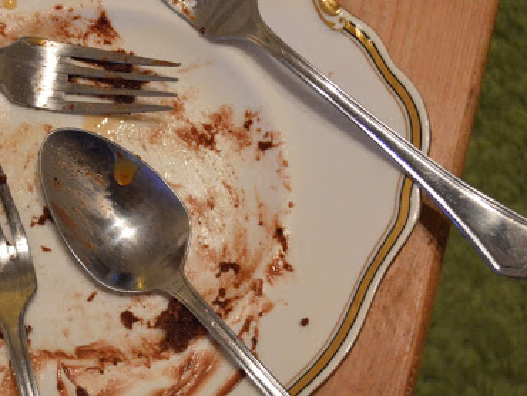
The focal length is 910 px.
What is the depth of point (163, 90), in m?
0.316
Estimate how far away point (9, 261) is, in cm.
29.7
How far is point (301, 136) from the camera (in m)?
0.304
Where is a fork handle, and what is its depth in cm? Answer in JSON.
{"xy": [442, 185], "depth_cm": 28.3}
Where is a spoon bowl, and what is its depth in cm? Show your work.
Position in the image: (114, 212)
Opposite edges: (50, 134), (174, 284)
Size in the image = sqrt((174 - 50)**2 + (284 - 134)**2) = 195 px
True size ~ 6.5 cm
Distance from the camera = focal length * true size / size in the image = 910 * 6.5 / 195 = 30.3 cm
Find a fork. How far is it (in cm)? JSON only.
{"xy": [242, 22], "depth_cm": 30.4}
